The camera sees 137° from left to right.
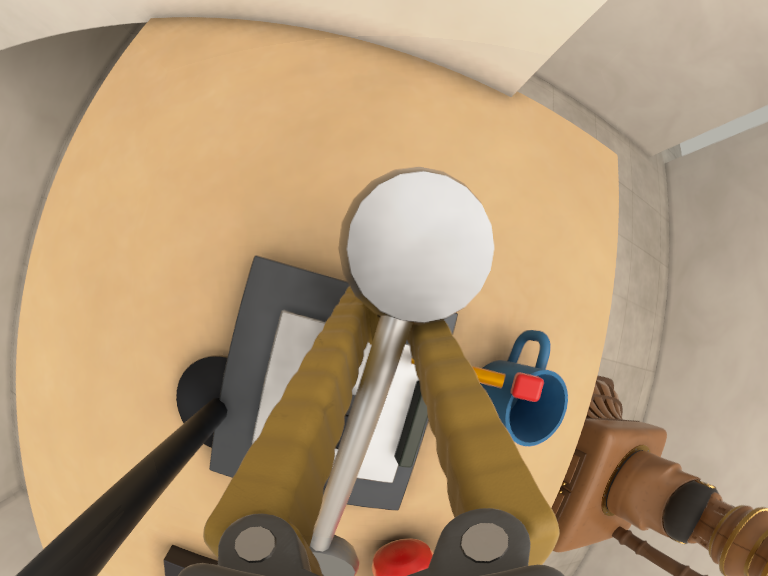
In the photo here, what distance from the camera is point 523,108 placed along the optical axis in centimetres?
36.8

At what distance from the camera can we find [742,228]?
0.986m

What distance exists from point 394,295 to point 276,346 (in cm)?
16.1

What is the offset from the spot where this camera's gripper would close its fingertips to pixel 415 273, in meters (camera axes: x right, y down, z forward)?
(0.012, -0.017, -0.092)

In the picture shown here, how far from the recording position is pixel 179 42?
0.284 meters

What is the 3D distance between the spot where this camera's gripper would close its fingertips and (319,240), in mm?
115

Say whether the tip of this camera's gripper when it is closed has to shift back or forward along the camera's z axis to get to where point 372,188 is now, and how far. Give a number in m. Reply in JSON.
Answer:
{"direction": "back", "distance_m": 0.099}

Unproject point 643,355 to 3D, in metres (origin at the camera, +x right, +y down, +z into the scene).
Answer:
(1.567, 0.408, 1.464)

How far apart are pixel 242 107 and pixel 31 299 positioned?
0.373 meters

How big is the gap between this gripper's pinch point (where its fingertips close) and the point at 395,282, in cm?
9.3

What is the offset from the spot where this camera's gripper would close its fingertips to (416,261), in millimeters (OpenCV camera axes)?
(13, -23, -93)

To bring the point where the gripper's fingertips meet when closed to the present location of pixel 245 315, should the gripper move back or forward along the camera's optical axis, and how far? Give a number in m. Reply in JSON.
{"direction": "forward", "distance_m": 0.034}

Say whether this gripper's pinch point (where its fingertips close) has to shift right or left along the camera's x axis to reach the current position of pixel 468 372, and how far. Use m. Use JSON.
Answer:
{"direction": "right", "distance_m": 0.029}

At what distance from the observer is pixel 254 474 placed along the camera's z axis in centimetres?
7.1

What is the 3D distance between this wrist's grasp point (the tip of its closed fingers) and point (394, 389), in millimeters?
92

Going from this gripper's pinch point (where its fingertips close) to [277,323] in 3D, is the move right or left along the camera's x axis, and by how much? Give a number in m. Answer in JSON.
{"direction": "left", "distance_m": 0.096}

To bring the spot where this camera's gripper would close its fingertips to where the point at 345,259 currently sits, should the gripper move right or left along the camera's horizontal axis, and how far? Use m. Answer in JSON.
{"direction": "left", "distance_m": 0.019}

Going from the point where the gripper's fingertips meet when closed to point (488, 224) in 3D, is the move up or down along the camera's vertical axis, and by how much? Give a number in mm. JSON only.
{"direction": "up", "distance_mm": 40}

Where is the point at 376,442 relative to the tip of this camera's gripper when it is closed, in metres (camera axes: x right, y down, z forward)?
(-0.009, 0.131, 0.039)

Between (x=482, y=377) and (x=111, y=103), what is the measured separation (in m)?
0.543
